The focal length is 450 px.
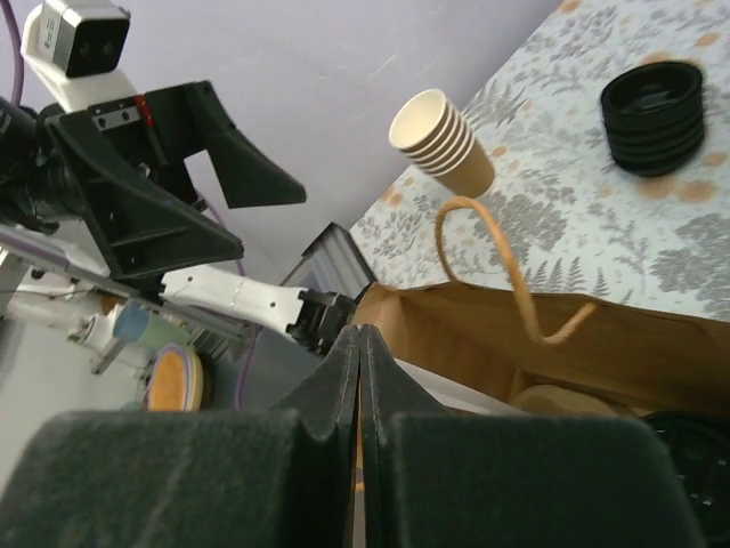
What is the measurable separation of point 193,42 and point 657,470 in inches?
28.66

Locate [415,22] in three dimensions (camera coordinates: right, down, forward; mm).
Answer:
(79, -405, 702)

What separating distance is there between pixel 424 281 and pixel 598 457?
630 millimetres

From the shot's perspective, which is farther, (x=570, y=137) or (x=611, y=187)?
(x=570, y=137)

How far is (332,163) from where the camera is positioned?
795 millimetres

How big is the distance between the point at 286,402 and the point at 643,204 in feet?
1.703

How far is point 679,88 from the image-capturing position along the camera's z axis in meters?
0.442

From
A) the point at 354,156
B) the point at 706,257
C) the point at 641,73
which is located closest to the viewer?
the point at 706,257

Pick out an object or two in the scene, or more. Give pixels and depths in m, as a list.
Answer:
- takeout coffee (688,462): 0.267 m

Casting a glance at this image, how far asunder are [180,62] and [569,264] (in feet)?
1.919

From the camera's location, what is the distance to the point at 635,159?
0.465 meters

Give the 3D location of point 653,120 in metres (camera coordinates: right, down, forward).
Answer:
(0.277, -0.153, 0.427)

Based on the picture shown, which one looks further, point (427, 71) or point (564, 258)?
point (427, 71)

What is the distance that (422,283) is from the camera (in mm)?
657

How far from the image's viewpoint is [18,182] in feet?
1.037

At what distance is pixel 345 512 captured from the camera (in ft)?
0.210

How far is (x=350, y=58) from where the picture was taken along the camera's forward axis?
702mm

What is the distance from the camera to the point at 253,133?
0.719 meters
